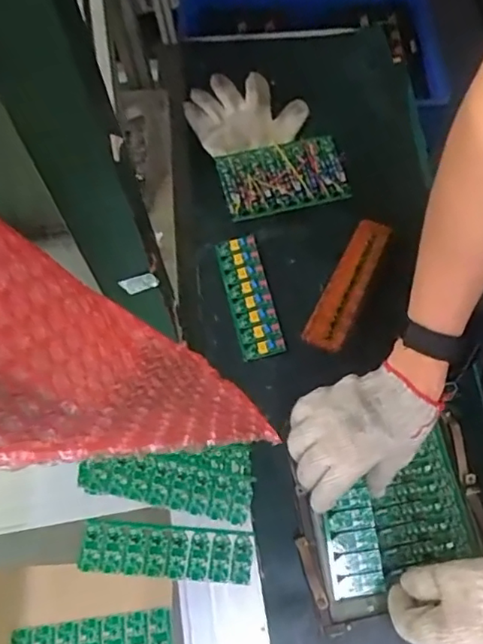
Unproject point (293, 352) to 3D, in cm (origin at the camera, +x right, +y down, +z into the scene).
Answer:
(6.1, 3.7, 65.5)

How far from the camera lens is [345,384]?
1.707 feet

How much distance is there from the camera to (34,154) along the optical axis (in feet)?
0.989

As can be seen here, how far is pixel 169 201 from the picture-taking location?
75.4cm

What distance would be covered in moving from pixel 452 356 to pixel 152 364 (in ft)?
1.001

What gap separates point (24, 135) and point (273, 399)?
40.5cm

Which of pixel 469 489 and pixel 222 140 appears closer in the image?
pixel 469 489

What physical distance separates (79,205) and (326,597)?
15.58 inches

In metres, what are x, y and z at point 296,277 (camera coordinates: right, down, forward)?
(0.069, -0.050, 0.710)

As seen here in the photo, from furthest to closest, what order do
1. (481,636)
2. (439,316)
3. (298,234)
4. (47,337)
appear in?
1. (298,234)
2. (439,316)
3. (481,636)
4. (47,337)

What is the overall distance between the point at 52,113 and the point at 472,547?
1.642ft

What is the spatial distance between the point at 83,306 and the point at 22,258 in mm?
36

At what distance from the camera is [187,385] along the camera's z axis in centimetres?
29.5

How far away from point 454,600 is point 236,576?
0.683 feet

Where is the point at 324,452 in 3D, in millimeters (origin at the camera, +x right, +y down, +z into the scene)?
(76, 120, 510)

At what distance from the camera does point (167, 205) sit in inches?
29.52

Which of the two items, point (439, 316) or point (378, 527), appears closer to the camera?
point (439, 316)

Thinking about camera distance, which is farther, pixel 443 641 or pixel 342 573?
pixel 342 573

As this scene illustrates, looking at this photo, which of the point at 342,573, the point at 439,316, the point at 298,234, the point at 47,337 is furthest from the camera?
the point at 298,234

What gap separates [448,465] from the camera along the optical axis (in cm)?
57.3

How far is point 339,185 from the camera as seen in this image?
2.516 ft

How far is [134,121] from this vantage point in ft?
2.745

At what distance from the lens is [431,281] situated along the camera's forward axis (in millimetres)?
468
